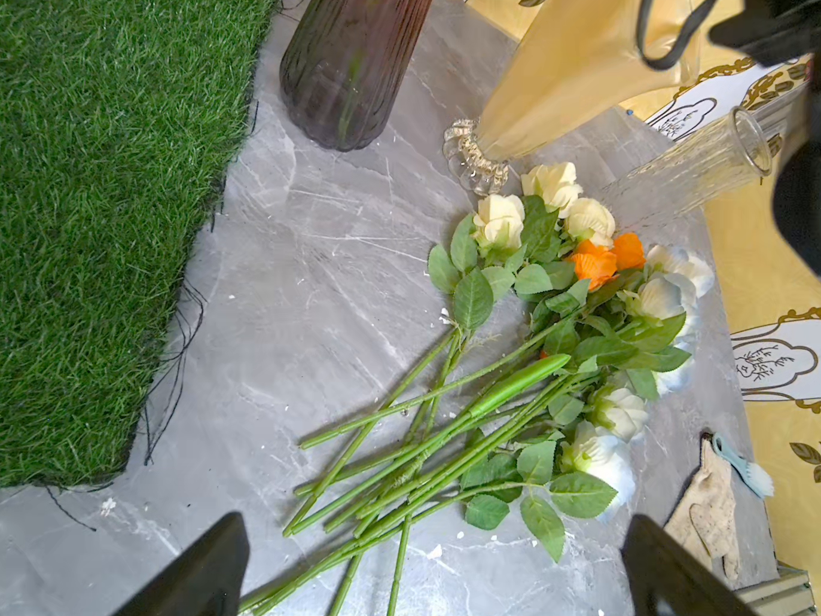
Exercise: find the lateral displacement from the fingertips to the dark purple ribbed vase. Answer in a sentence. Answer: The side offset from the fingertips to the dark purple ribbed vase works out to 0.06 m left.
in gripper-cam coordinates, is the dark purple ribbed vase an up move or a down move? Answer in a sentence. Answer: Seen from the hand camera, aiming at the dark purple ribbed vase calls for a shift up.
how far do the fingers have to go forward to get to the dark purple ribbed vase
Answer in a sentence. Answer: Counting only the direction the gripper points, the dark purple ribbed vase is ahead of the jaw tips by 0.29 m.
